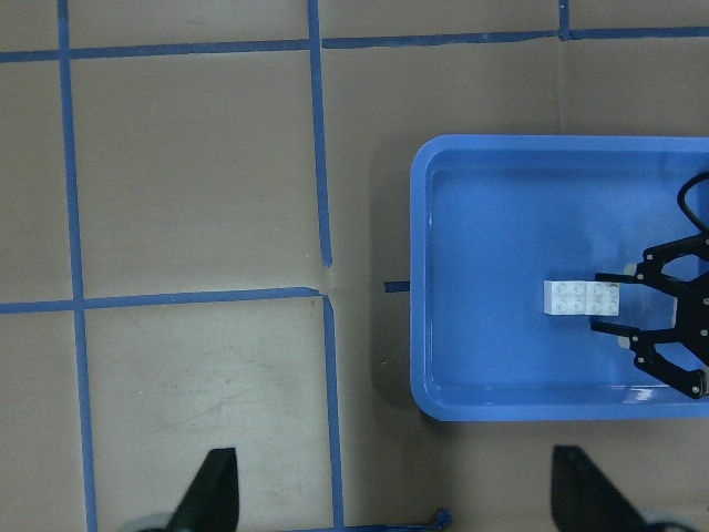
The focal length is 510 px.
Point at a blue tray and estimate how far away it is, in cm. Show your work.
Position in the image: (513, 213)
Edges: (559, 136), (559, 419)
Apparent size = 419 - 136 = 283 px
Physical size ≈ 26.4 cm
Distance = focal length × physical size / apparent size = 510 × 26.4 / 283 = 47.6 cm
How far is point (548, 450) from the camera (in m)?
0.51
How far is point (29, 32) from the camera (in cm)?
48.9
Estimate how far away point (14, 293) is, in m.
0.49
